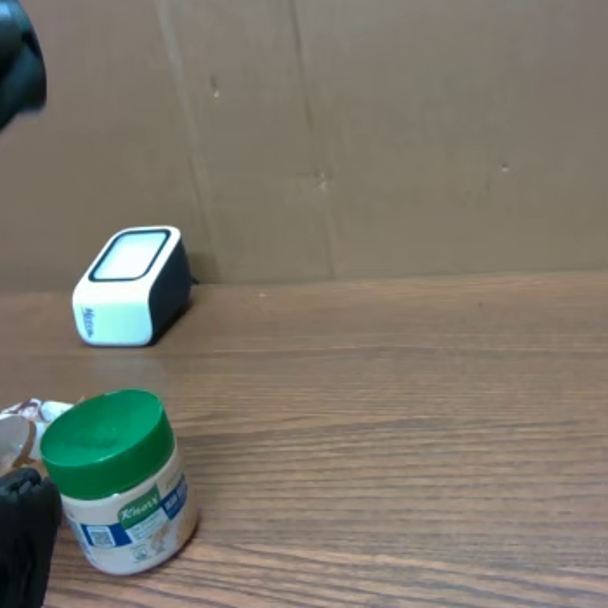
(1) If something moved straight from the lens to each object at the same pace, which trip, to the green-lidded jar located at (113, 478) or the white barcode scanner located at (130, 283), would be quicker?
A. the green-lidded jar
B. the white barcode scanner
Solution: A
(2) Is a small rightward camera yaw a good way to centre the green-lidded jar located at (113, 478)?
A. yes
B. no
Solution: B
